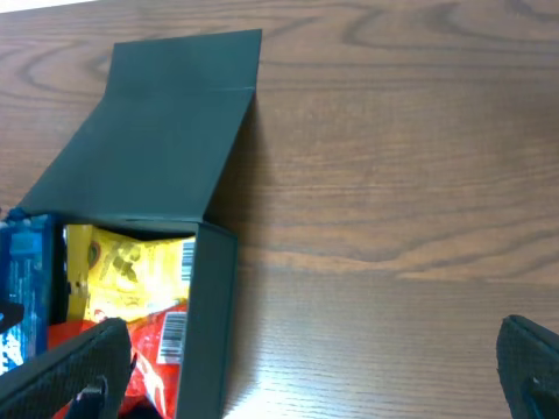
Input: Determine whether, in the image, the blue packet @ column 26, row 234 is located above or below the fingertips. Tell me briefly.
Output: In the image, the blue packet @ column 26, row 234 is above the fingertips.
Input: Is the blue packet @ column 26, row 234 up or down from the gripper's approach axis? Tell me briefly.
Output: You'd move down.
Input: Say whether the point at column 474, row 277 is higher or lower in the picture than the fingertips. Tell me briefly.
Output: In the picture, the point at column 474, row 277 appears higher than the fingertips.
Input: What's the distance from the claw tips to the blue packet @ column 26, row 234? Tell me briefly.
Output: 14.1 in, roughly.
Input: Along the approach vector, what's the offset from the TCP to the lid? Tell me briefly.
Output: 10.7 in ahead.
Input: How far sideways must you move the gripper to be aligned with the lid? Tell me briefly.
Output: 6.7 in to the left or so.
